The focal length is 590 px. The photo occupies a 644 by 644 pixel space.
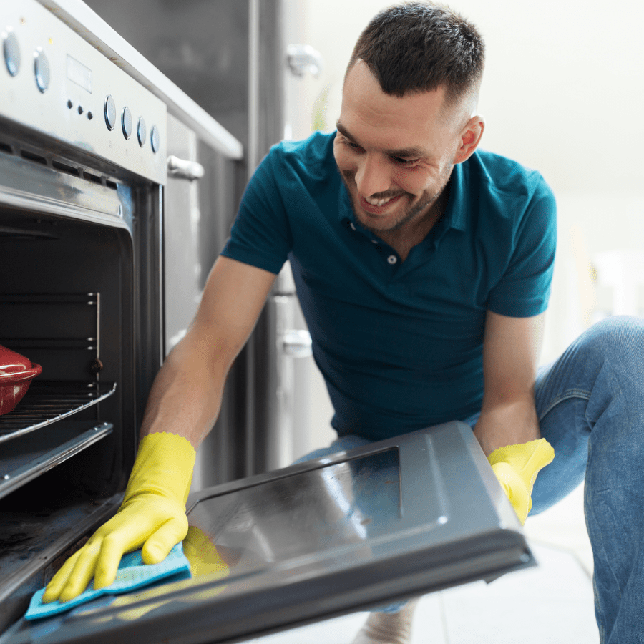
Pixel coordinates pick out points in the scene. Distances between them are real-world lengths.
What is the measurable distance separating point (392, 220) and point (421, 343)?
30cm

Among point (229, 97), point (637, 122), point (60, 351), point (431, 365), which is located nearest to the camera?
point (60, 351)

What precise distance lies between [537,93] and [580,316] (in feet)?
5.04

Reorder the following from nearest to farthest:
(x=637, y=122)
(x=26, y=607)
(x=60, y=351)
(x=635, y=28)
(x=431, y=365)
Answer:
1. (x=26, y=607)
2. (x=60, y=351)
3. (x=431, y=365)
4. (x=635, y=28)
5. (x=637, y=122)

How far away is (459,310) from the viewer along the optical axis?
4.17 feet

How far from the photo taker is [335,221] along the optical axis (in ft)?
4.11

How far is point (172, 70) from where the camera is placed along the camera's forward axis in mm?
1626

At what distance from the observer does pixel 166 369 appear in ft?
3.34

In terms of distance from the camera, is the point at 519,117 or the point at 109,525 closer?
the point at 109,525

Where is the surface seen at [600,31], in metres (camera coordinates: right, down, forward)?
(1.45, -1.52, 3.10)

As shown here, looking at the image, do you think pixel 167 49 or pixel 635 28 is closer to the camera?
pixel 167 49

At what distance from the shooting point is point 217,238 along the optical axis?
150 cm

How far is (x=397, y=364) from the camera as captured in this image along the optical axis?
1.34 meters

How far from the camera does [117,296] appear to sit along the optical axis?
3.05 feet

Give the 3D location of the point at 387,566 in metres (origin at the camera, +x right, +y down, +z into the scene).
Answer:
(0.06, 0.22, 0.52)

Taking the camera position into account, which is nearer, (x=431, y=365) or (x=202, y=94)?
(x=431, y=365)

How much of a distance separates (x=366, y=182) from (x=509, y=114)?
2.92 meters

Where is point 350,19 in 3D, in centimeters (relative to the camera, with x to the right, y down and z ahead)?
(13, -137, 269)

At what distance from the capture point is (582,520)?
233 cm

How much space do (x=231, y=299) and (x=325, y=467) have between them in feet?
1.47

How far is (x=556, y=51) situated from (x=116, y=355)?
309cm

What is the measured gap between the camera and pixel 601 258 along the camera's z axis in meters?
3.76

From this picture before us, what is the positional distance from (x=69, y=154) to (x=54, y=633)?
541mm
